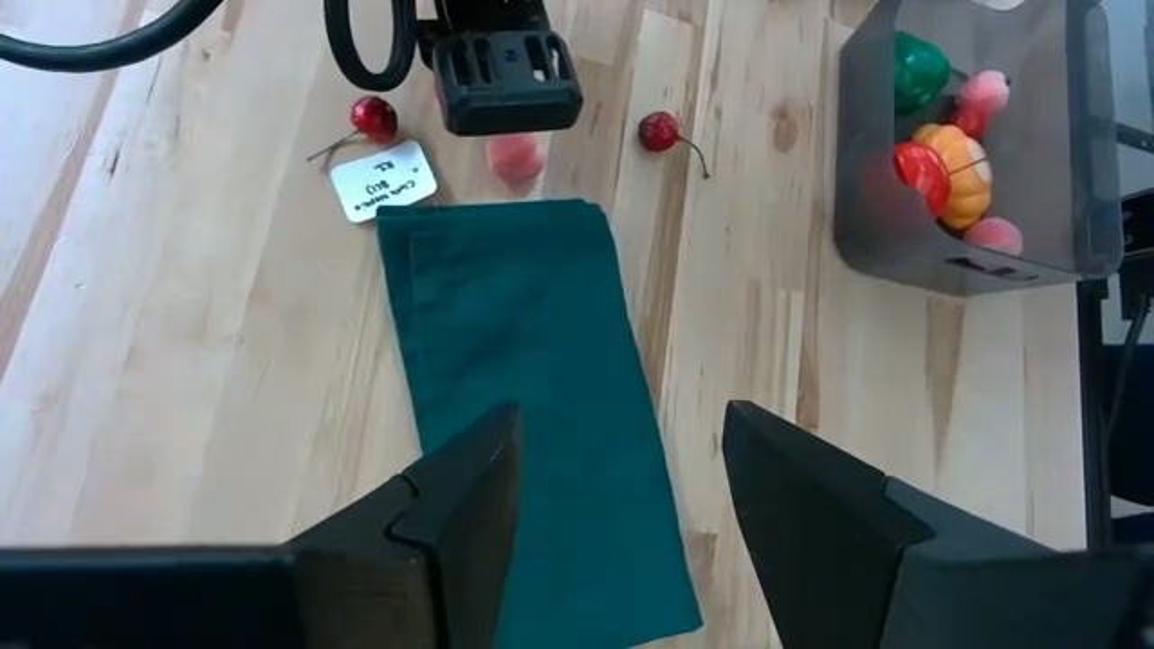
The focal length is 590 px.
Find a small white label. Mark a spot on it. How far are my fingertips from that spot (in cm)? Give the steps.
Where the fingertips would meet: pixel (634, 432), depth ≈ 11.0 cm
Small white label: pixel (386, 179), depth ≈ 31.6 cm
Ahead = object depth - fingertip depth = 31.6 - 11.0 = 20.6 cm
Right of the fingertips ≈ -11.5 cm
Down from the fingertips ≈ -10.1 cm
Total distance = sqrt(ahead^2 + right^2 + down^2) = sqrt(20.6^2 + (-11.5)^2 + (-10.1)^2) = 25.7 cm
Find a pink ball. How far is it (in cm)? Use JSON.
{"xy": [996, 231], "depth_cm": 38.4}
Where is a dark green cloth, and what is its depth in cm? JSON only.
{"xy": [507, 298], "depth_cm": 31.3}
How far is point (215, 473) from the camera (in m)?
0.273
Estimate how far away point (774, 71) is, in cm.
40.0
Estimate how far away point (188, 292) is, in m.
0.284
